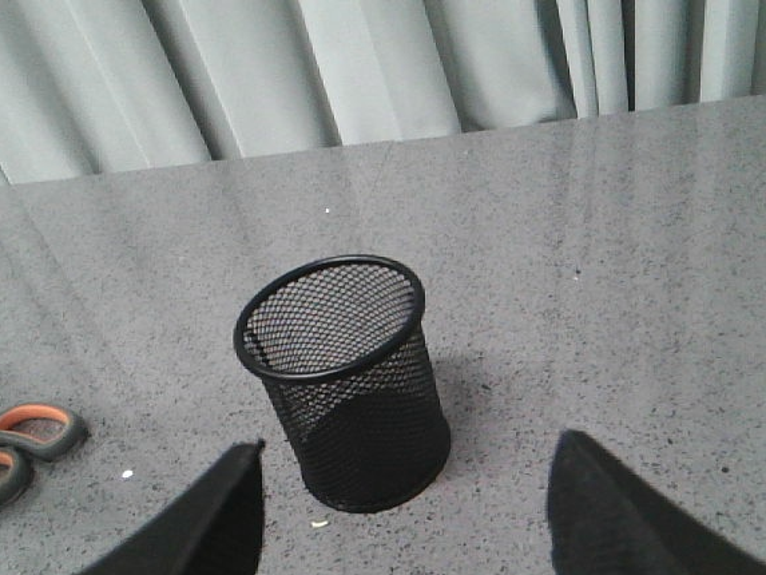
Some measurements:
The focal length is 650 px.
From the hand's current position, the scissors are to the left.
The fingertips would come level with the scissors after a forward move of 26 centimetres.
